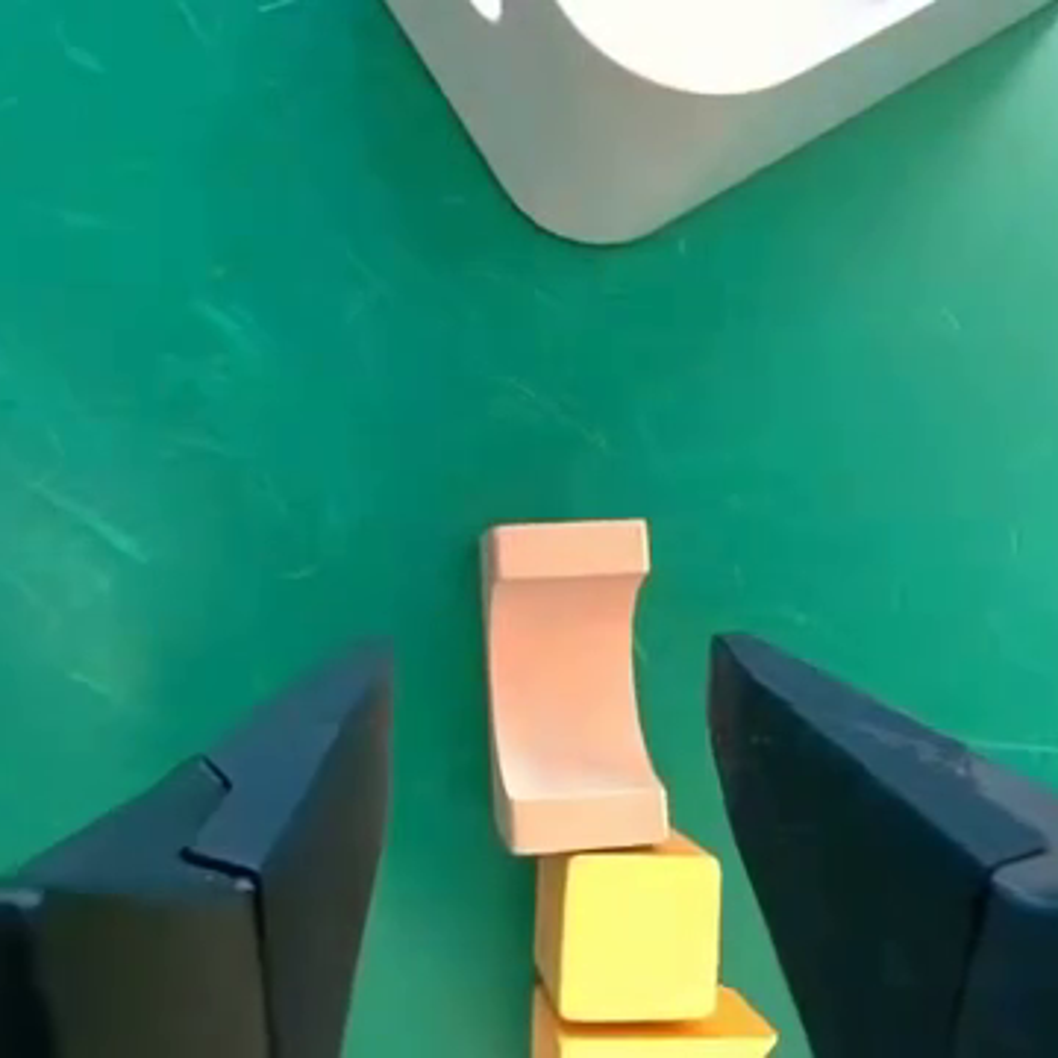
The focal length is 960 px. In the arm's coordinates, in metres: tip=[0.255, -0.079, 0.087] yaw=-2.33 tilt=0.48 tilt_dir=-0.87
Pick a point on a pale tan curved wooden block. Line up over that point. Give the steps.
Pale tan curved wooden block: pixel (562, 571)
Spot straight below the gripper: (512, 658)
Gap right in the image ~ 0.009 m
Gap up in the image ~ 0.017 m
Image right, in the arm's axes = (cos(yaw), sin(yaw)) = (cos(-2.33), sin(-2.33)) = (-0.688, -0.725)
Image up, in the arm's axes = (-sin(yaw), cos(yaw)) = (0.725, -0.688)
Move = gap right * image right + gap up * image up = 0.009 * (-0.688, -0.725) + 0.017 * (0.725, -0.688) = (0.006, -0.018) m
New position = tip + move = (0.255, -0.079) + (0.006, -0.018) = (0.261, -0.097) m
Distance to move = sqrt(0.006**2 + (-0.018)**2) = 0.019 m
Already lined up (within 0.02 m)? 0.019 < 0.02, so yes
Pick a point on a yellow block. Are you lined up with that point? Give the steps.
Yellow block: pixel (627, 912)
Spot straight below the gripper: (512, 658)
Gap right in the image ~ 0.020 m
Gap up in the image ~ -0.046 m
Image right, in the arm's axes = (cos(yaw), sin(yaw)) = (cos(-2.33), sin(-2.33)) = (-0.688, -0.725)
Image up, in the arm's axes = (-sin(yaw), cos(yaw)) = (0.725, -0.688)
Move = gap right * image right + gap up * image up = 0.020 * (-0.688, -0.725) + (-0.046) * (0.725, -0.688) = (-0.047, 0.017) m
New position = tip + move = (0.255, -0.079) + (-0.047, 0.017) = (0.208, -0.062) m
Distance to move = sqrt((-0.047)**2 + 0.017**2) = 0.050 m
Lined up (within 0.02 m)? 0.050 >= 0.02, so no
